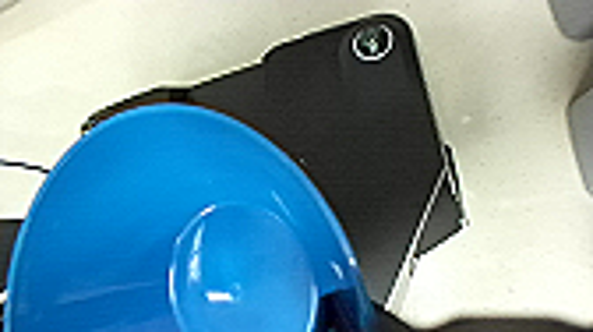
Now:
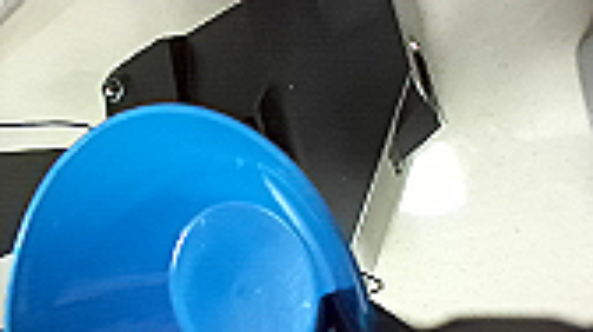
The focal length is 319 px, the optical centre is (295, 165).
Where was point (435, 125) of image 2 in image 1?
[457, 227]
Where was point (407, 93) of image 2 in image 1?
[439, 191]
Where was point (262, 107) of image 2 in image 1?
hidden
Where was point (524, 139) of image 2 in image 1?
[532, 247]
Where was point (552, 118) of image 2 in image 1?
[560, 228]
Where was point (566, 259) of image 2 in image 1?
out of view
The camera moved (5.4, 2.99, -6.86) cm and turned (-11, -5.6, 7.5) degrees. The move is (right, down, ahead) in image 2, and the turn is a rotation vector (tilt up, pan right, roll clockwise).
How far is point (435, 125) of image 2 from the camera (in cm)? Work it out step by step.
In image 1: (457, 227)
Lens distortion: small
Without the rotation = (457, 227) rotated by (11, 5.6, -7.5) degrees = (499, 142)
Disparity in x = 499 − 435 = 64 px
Pixels from centre = 499 − 295 = 204 px
Depth = (focal length × move right − pixels from centre × move ahead) ÷ disparity = (319 × 5.4 − 204 × (-6.86)) ÷ 64 = (1722.6 − (-1399.44)) ÷ 64 = 3122.04 ÷ 64 = 48.8 cm
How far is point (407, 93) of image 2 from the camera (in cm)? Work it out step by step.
In image 1: (439, 191)
Lens distortion: small
Without the rotation = (439, 191) rotated by (11, 5.6, -7.5) degrees = (478, 107)
Disparity in x = 478 − 407 = 71 px
Pixels from centre = 478 − 295 = 183 px
Depth = (focal length × move right − pixels from centre × move ahead) ÷ disparity = (319 × 5.4 − 183 × (-6.86)) ÷ 71 = (1722.6 − (-1255.38)) ÷ 71 = 2977.98 ÷ 71 = 41.9 cm
